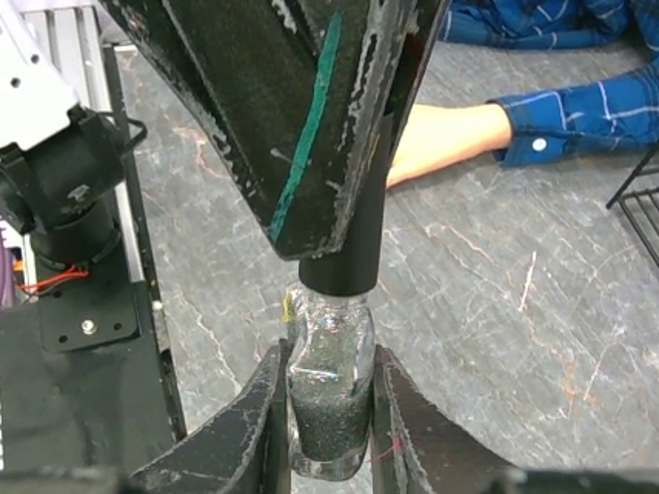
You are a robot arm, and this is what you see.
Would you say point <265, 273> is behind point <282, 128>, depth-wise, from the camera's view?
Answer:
Yes.
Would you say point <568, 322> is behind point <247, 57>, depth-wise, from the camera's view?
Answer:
Yes.
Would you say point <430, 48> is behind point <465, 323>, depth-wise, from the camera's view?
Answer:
No.
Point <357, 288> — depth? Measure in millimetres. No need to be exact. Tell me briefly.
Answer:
Depth: 119 mm.
